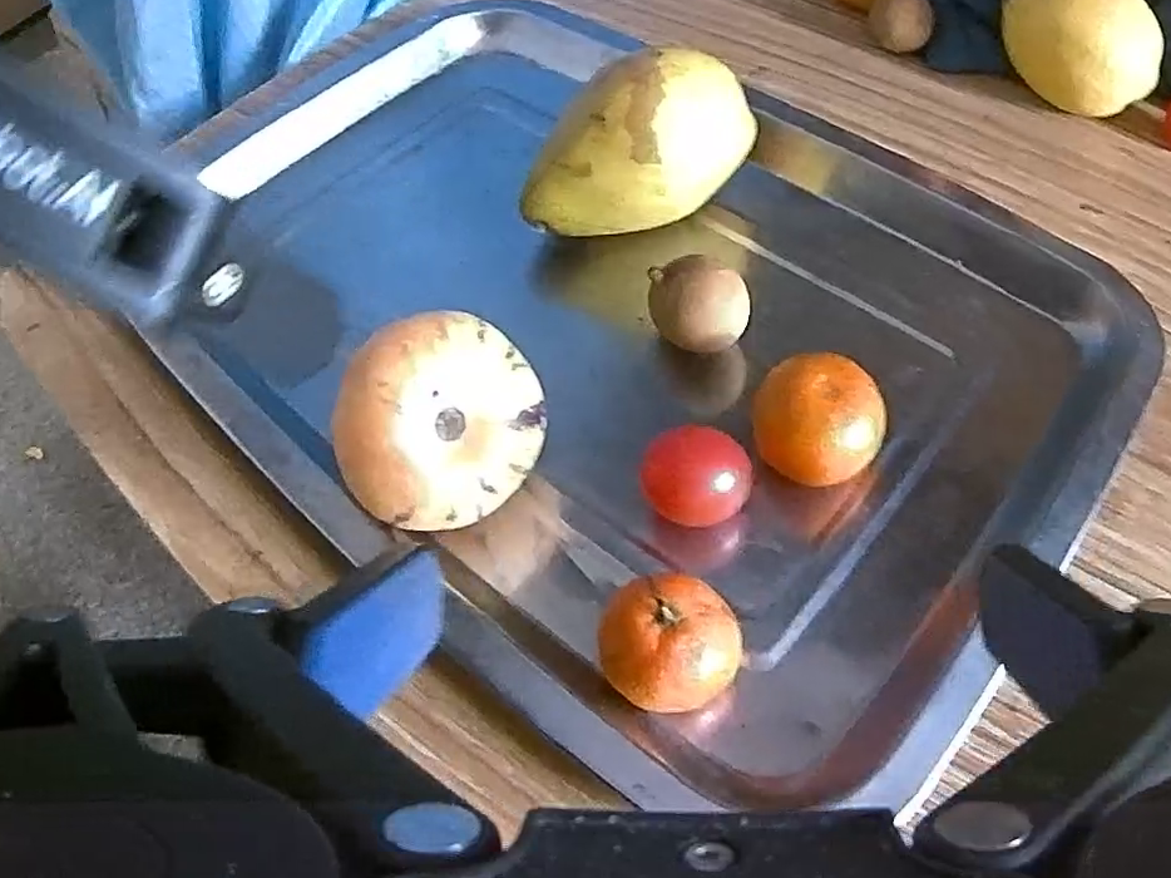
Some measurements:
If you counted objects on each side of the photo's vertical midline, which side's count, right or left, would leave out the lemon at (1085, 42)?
left
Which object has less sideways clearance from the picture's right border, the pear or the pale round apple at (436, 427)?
the pear
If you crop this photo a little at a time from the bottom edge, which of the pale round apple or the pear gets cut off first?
the pale round apple
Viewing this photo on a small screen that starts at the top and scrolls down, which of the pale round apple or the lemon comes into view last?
the pale round apple
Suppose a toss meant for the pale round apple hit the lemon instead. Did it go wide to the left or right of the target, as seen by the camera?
right
